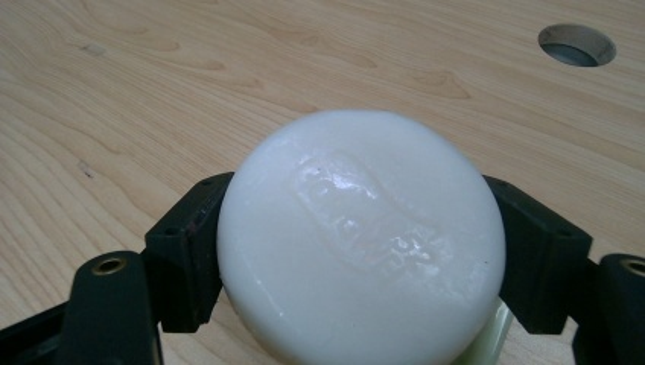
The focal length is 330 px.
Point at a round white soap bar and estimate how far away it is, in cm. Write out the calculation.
Pixel: (361, 230)
Opposite edges: (218, 238), (502, 238)
Apparent size = 502 − 218 = 284 px
Physical size ≈ 6.3 cm
Distance = focal length × physical size / apparent size = 330 × 6.3 / 284 = 7.3 cm
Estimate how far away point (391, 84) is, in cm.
22.4
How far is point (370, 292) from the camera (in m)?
0.06
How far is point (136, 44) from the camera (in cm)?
26.6
